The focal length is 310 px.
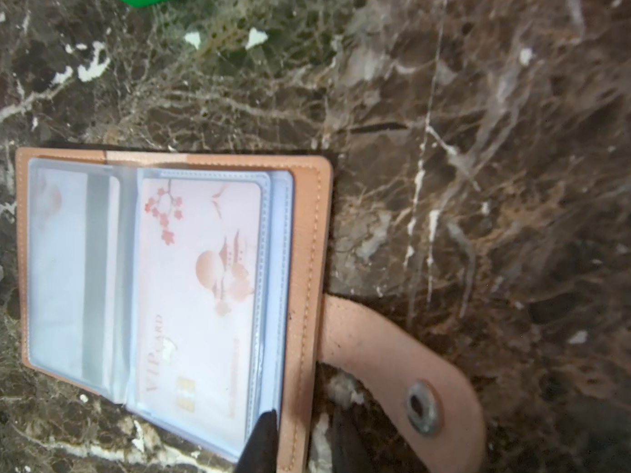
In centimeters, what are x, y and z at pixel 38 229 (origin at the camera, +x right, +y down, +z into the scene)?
(-13.4, -0.3, 14.2)

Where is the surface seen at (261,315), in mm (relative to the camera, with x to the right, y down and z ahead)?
(-19, 25, 102)

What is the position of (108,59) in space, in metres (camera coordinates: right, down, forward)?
(-0.092, -0.073, 0.135)

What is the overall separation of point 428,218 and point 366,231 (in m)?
0.018

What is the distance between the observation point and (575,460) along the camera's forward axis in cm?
8.0

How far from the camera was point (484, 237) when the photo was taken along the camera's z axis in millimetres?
87

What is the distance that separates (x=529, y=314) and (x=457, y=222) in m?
0.029

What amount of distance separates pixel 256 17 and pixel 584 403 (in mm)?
147

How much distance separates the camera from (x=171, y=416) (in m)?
0.115

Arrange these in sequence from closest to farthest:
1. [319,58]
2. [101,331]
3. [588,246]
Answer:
[588,246] → [319,58] → [101,331]

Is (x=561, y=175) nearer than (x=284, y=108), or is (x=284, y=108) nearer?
(x=561, y=175)

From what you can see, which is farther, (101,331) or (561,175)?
(101,331)

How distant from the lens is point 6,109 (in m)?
0.162

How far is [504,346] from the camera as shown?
8.5 cm

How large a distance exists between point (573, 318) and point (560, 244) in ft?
0.059

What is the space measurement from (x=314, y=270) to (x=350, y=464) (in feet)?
0.163

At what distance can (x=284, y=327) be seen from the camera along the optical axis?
0.101 metres

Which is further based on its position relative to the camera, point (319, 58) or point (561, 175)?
point (319, 58)

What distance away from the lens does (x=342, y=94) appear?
0.100 meters

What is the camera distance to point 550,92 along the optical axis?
83mm

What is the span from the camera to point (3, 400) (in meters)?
0.169

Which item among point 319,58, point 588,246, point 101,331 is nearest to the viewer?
point 588,246
